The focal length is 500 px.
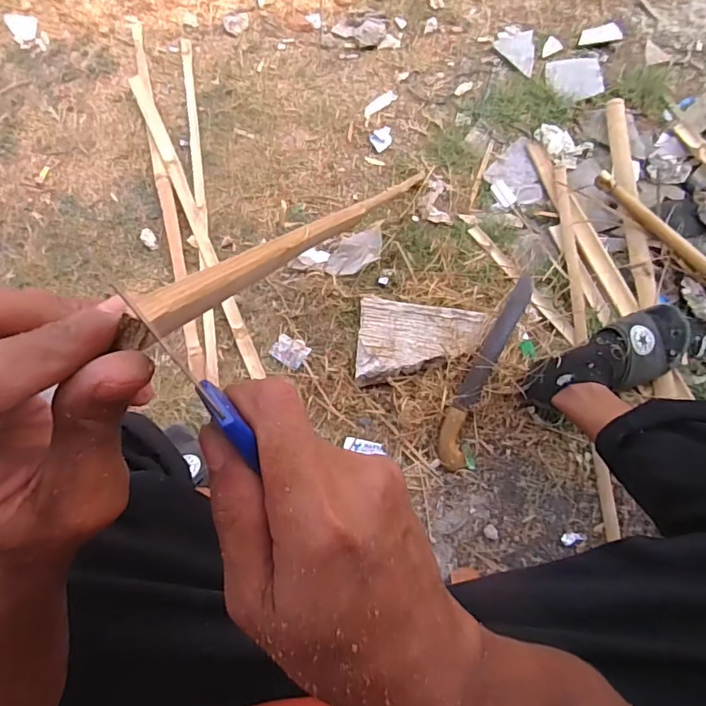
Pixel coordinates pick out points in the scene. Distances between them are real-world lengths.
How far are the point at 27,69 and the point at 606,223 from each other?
127.2cm

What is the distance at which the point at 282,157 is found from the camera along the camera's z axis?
1.004 m

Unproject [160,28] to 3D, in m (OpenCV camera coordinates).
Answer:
(-0.434, -0.733, 1.136)

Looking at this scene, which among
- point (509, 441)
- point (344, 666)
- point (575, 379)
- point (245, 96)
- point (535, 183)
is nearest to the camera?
point (344, 666)

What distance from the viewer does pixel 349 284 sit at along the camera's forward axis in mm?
885

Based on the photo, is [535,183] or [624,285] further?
[535,183]

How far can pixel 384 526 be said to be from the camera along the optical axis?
0.527ft

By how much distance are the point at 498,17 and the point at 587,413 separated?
92.6cm

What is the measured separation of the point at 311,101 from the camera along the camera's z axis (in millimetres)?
1052

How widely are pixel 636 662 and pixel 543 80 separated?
1.026 metres

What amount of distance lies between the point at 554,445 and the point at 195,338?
0.629 metres

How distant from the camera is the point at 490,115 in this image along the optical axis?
1011 millimetres

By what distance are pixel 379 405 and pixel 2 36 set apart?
1.218 metres

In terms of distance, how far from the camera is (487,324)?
798 mm

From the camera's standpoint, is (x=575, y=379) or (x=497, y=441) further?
(x=497, y=441)

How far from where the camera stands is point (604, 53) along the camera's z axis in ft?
3.438

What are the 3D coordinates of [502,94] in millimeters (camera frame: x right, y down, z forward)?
(303, -526, 1023)

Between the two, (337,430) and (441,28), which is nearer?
(337,430)

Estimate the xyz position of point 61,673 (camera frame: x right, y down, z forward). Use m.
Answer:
(-0.171, 0.188, 0.295)

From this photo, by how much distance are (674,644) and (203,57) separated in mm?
1257

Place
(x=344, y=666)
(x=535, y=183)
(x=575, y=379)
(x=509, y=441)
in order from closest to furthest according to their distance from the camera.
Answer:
(x=344, y=666)
(x=575, y=379)
(x=509, y=441)
(x=535, y=183)

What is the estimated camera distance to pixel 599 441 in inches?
24.00

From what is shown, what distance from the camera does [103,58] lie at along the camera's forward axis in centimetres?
111.5
